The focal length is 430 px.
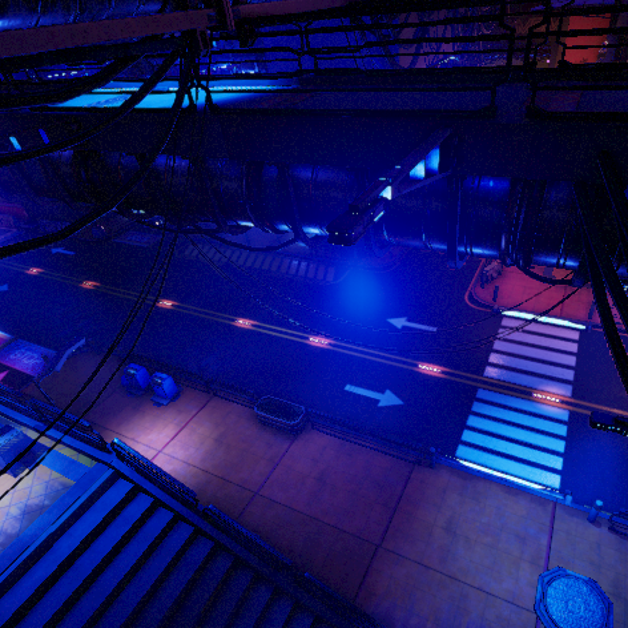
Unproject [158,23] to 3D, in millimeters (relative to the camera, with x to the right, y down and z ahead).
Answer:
(-1842, -3515, 5672)

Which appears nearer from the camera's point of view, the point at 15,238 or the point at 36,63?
the point at 36,63

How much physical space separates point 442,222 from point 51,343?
1043 inches

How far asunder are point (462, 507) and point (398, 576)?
326 centimetres

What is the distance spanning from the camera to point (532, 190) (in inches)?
238

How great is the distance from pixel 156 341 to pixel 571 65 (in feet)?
75.8

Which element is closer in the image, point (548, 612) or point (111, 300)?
point (548, 612)

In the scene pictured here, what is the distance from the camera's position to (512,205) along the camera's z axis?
609 cm

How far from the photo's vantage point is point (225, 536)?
11854mm

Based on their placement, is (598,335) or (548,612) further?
(598,335)

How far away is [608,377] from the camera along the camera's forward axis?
17.8 meters

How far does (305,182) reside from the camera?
25.9 feet

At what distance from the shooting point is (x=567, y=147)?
5091mm

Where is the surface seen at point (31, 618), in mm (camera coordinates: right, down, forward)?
(-6549, 7147, 10227)

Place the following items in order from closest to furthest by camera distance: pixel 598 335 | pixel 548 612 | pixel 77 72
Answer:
pixel 548 612
pixel 77 72
pixel 598 335

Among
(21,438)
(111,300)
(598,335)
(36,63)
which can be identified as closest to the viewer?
(36,63)

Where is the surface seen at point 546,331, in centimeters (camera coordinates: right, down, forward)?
(1209, 96, 2093)

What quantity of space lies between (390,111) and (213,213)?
4406mm

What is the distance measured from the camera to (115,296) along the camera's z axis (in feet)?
99.5

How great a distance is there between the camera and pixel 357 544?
13627mm

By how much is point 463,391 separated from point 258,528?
10329 millimetres

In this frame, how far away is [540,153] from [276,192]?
4.66 m

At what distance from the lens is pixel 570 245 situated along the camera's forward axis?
5.97 m
